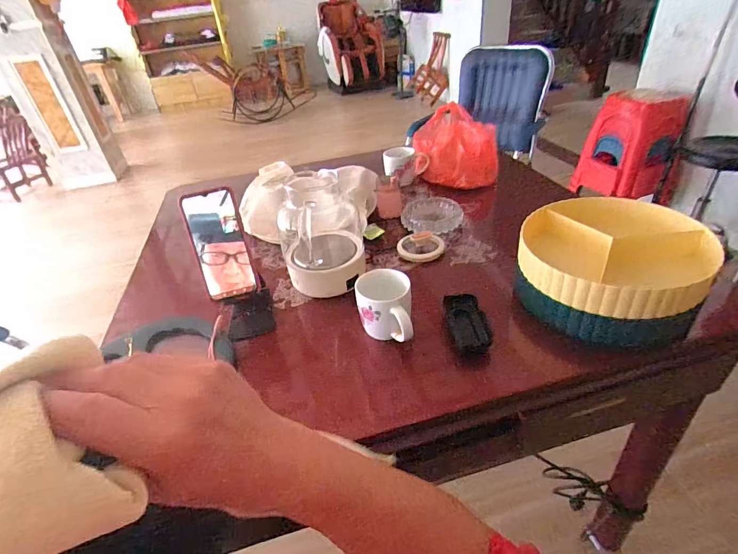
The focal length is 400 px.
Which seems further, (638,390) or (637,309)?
(638,390)

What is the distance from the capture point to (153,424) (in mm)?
191

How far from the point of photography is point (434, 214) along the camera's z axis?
2.752 feet

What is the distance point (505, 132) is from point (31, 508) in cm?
201.3

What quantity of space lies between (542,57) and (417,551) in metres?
1.847

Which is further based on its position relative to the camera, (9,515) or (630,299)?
(630,299)

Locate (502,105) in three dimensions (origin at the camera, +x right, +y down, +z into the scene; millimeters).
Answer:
(610, -789, 1830)

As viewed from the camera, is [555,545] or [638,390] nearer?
[638,390]

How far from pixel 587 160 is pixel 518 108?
73.0 cm

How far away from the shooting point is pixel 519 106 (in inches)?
69.50

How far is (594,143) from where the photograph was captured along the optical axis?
215.0 centimetres

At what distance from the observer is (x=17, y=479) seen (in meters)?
0.152

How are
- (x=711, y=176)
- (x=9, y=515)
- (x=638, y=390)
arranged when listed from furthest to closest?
(x=711, y=176) > (x=638, y=390) > (x=9, y=515)

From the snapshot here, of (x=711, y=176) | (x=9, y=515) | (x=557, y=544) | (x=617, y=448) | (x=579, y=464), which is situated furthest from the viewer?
(x=711, y=176)

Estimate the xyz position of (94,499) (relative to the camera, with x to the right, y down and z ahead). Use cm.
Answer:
(-11.4, 9.2, 16.4)

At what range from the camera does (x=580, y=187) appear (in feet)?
7.567

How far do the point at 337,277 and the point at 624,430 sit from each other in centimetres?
67.4

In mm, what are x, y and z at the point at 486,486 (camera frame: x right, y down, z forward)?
(340, 612, 1162)

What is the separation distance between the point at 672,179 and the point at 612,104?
49.8 centimetres

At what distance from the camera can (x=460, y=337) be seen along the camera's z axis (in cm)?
57.9

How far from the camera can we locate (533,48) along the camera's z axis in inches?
64.18

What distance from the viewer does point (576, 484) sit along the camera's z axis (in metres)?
0.948

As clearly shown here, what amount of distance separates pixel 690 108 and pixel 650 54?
1.368 feet
